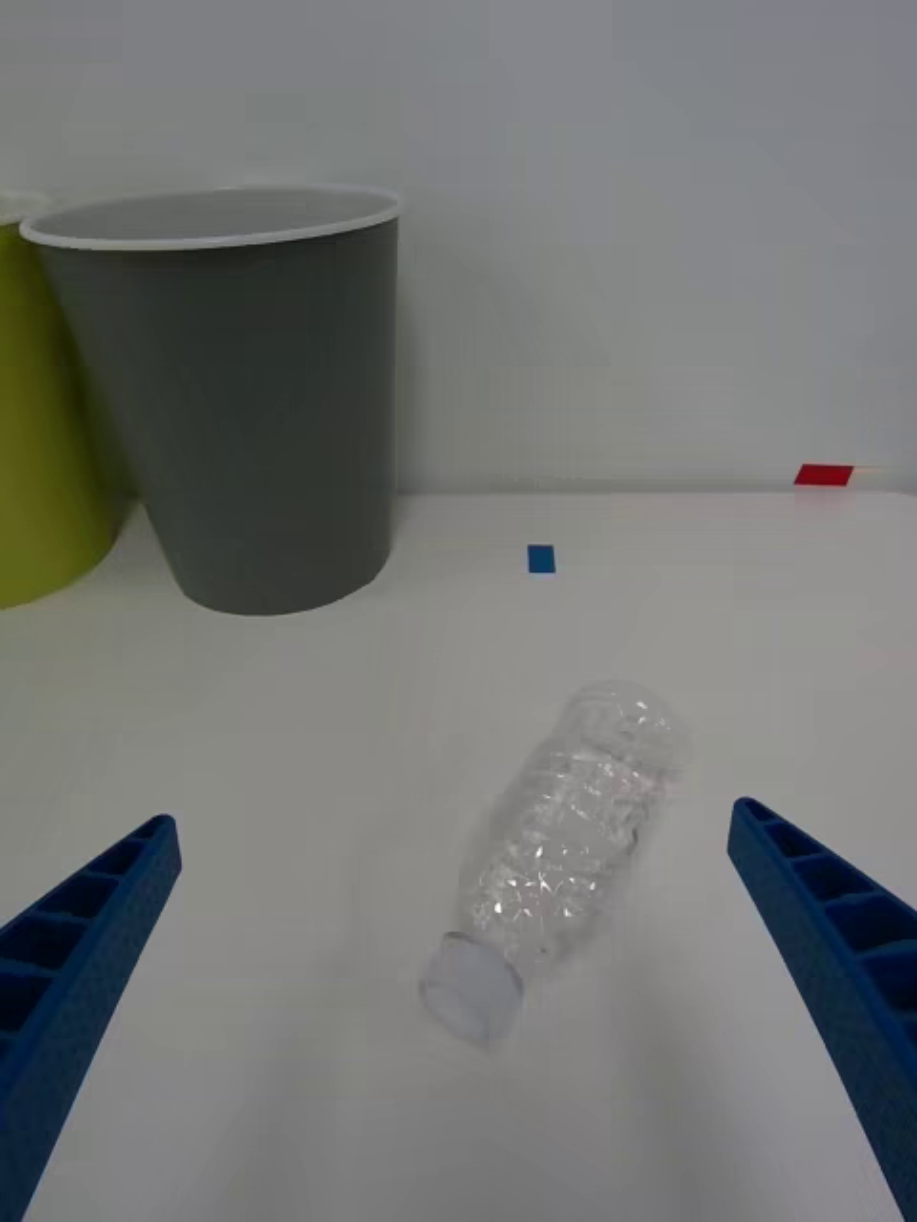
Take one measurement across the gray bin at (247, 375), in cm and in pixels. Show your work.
True size ≈ 27.8 cm
Opposite edges: (211, 193), (211, 606)
Apparent size = 606 − 193 = 413 px
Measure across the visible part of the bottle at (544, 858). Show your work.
True size ≈ 6.2 cm
Opposite edges: (487, 827), (606, 892)
Apparent size = √((606 − 487)² + (892 − 827)²) = 136 px
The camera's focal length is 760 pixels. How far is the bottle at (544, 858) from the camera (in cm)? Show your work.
Distance = focal length × true size ÷ apparent size = 760 × 6.2 ÷ 136 = 34.6 cm
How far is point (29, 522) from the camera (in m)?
0.493
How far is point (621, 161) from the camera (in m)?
0.495
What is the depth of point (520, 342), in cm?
56.9
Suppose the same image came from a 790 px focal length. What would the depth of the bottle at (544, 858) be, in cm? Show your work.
Distance = focal length × true size ÷ apparent size = 790 × 6.2 ÷ 136 = 36.0 cm
